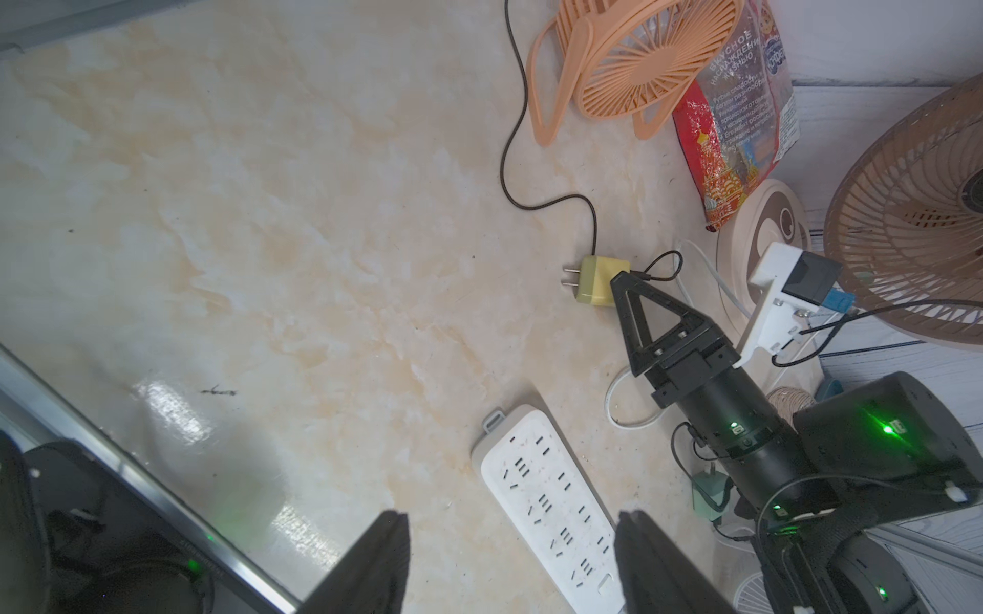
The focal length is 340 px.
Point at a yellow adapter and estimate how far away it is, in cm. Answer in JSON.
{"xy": [596, 280], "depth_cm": 32.1}
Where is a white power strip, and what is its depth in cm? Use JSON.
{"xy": [553, 511], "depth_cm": 30.9}
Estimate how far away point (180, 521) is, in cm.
19.6
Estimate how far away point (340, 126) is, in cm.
24.8
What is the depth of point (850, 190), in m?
0.37
